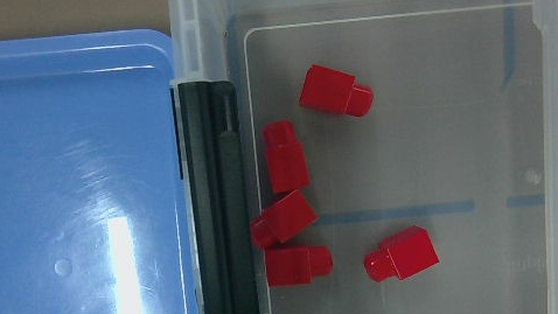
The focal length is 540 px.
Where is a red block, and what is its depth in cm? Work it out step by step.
Pixel: (404, 255)
Edge pixels: (368, 271), (430, 242)
Apparent span = sqrt((430 - 368)**2 + (271 - 242)**2) = 68 px
True span ~ 5.8 cm
Depth = focal length * true span / apparent span = 540 * 5.8 / 68 = 46.1 cm
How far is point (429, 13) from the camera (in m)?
0.471
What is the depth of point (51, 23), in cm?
47.0
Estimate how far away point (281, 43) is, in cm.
47.1
